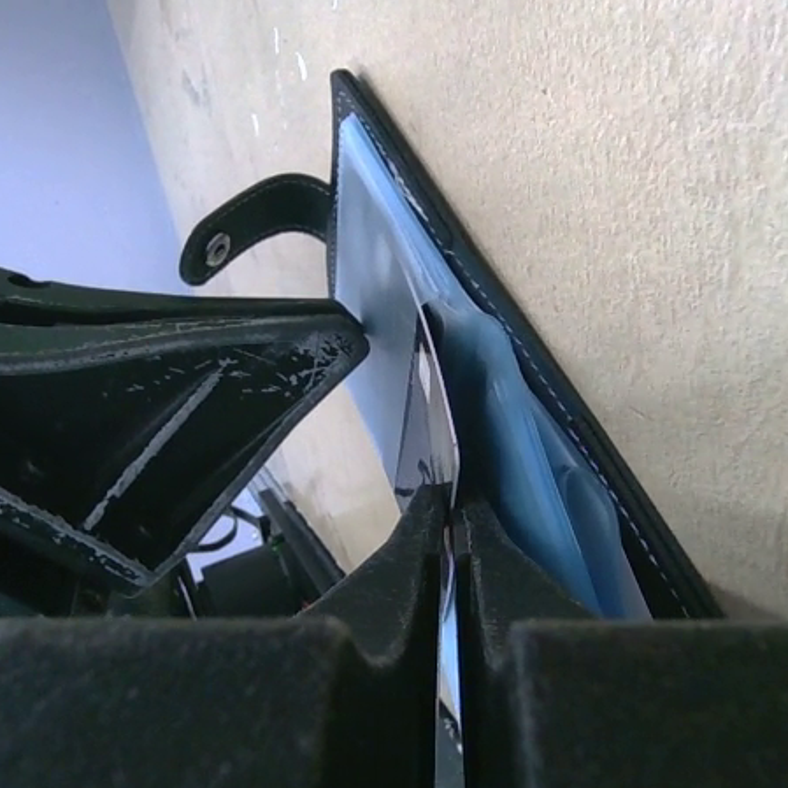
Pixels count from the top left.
[INFO] fingers closest to the credit card at [432, 427] or the card holder at [383, 262]: The credit card.
